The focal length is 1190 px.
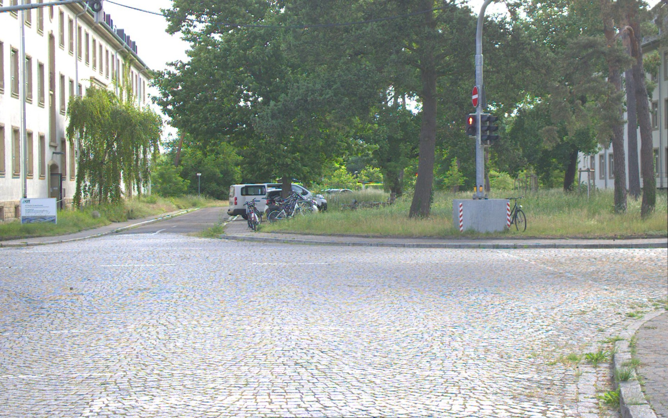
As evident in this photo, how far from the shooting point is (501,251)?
26717mm

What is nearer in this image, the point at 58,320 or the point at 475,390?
the point at 475,390

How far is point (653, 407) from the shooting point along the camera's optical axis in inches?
312

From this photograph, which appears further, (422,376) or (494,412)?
(422,376)

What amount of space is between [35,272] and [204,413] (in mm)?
14419

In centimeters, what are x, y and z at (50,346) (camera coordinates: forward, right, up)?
(1141, -269, -135)

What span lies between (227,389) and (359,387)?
100cm

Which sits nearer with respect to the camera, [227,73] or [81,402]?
[81,402]

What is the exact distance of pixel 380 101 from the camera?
122ft

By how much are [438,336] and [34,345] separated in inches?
158

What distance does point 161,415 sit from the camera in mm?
7987

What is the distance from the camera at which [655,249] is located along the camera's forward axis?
89.8 ft

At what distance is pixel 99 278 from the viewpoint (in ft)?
65.5

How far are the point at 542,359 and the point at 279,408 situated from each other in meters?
3.50

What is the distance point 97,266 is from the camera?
22903 millimetres

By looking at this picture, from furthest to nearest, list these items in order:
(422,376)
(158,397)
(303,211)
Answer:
(303,211) > (422,376) > (158,397)

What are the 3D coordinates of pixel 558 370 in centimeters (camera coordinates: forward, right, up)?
(1028, 196, -142)

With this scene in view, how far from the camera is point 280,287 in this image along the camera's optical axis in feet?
58.4

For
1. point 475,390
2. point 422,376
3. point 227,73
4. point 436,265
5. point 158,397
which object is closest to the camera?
point 158,397

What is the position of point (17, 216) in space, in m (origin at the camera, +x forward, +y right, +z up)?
(50.21, -13.22, -0.47)

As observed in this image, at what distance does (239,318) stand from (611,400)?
578 cm

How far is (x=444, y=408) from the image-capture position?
8.36 meters

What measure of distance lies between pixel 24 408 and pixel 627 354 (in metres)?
5.16
